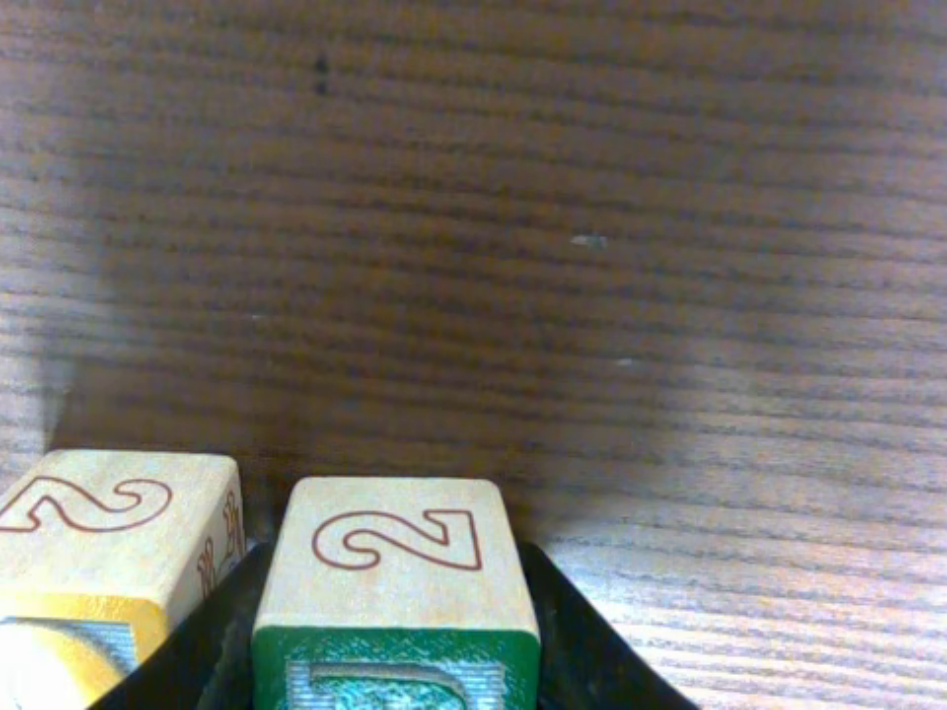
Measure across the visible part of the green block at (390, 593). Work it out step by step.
Real size ≈ 3.0 cm
Endpoints: (265, 593), (529, 593)
Size in the image = 529 - 265 = 264 px
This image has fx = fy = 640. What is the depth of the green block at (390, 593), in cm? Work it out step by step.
Depth = focal length × real size / size in the image = 640 × 3.0 / 264 = 7.3 cm
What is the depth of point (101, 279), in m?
0.084
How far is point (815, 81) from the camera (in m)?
0.073
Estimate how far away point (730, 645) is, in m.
0.101
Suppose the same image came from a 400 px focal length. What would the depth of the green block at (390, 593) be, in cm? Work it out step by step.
Depth = focal length × real size / size in the image = 400 × 3.0 / 264 = 4.5 cm
